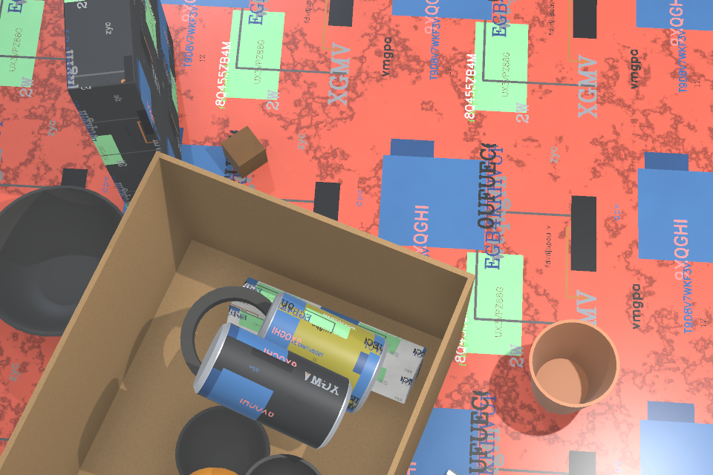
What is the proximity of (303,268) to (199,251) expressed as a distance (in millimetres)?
129

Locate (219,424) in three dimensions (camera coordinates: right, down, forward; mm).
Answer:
(-134, 182, 1273)

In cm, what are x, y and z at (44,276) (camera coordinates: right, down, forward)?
(-32.0, 4.0, 133.6)

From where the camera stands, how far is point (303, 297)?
1.33 meters

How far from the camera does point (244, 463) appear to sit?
1266 millimetres

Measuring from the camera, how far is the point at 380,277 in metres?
1.20

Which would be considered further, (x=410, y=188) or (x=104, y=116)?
(x=410, y=188)

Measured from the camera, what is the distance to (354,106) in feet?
4.59

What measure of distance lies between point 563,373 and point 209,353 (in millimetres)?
386

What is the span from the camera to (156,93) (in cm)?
121.8

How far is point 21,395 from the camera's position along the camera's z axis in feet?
4.26

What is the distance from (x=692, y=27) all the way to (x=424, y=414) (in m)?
0.56

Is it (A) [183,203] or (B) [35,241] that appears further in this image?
(B) [35,241]

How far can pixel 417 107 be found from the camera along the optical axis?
4.588 feet

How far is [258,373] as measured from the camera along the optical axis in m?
1.08

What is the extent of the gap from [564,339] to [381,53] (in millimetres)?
382

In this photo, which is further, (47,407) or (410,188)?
(410,188)
